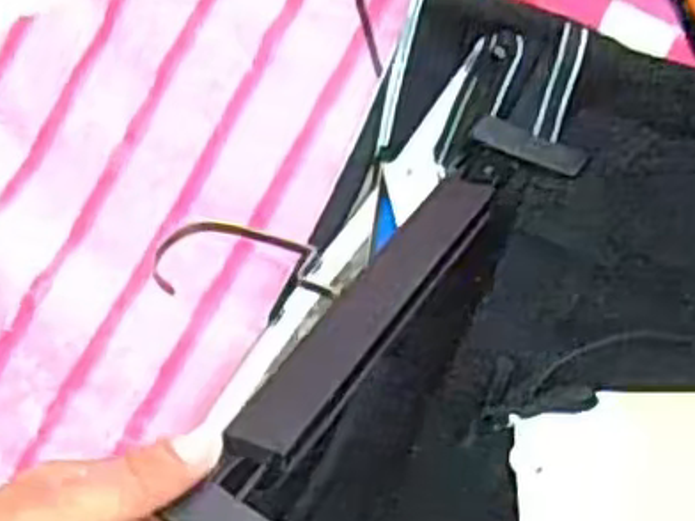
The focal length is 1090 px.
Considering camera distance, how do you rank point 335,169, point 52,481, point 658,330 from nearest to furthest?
1. point 52,481
2. point 658,330
3. point 335,169

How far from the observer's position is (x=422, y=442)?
1.739 feet

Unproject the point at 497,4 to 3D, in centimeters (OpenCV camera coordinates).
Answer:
(7.8, -13.3, 57.6)

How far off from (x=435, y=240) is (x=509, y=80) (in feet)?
0.412

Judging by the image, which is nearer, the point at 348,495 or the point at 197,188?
the point at 348,495

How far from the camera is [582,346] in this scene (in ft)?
1.720

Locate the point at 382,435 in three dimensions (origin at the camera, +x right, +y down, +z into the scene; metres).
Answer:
(0.017, 0.087, 0.534)

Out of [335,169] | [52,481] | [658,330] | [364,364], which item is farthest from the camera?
[335,169]

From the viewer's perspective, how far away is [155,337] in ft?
1.983

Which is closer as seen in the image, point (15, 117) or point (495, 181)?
point (495, 181)

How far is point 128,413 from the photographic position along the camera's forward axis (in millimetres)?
602

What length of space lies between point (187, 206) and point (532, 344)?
0.210 m

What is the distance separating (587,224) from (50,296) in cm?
29.5

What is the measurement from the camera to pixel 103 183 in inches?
24.16

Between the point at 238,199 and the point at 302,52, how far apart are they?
8.9 centimetres

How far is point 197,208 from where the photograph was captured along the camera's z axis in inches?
23.96

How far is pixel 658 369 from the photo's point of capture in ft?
1.743

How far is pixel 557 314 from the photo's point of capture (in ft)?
1.729

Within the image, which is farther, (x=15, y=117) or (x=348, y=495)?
(x=15, y=117)

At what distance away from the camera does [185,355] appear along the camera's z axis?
1.987 feet

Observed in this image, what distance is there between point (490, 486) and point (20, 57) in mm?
354

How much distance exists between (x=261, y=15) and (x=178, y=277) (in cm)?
15.3

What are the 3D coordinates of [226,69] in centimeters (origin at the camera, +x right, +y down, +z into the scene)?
(-6.8, -10.6, 61.2)
